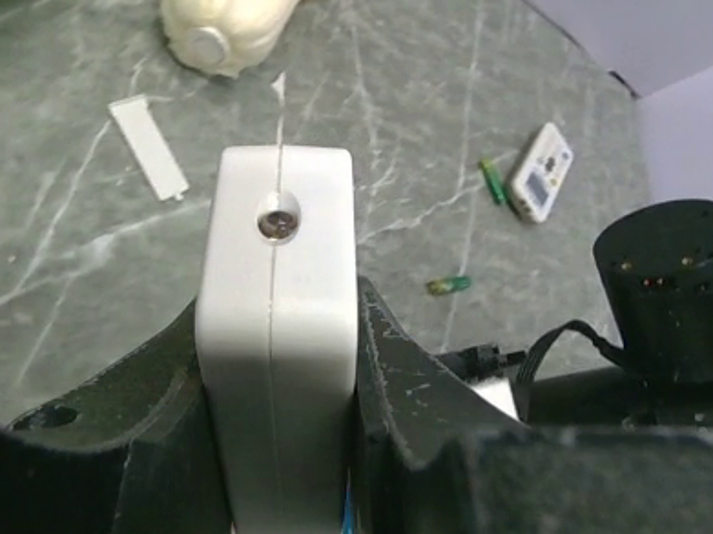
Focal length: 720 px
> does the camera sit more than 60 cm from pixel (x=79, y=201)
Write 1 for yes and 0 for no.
0
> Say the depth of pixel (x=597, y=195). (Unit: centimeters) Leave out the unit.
81.2
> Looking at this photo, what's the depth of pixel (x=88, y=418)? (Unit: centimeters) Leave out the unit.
8.1
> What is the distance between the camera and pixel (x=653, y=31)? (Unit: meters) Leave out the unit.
0.899
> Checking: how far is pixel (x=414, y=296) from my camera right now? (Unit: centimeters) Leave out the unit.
53.9
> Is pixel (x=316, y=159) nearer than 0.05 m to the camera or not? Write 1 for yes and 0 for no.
0
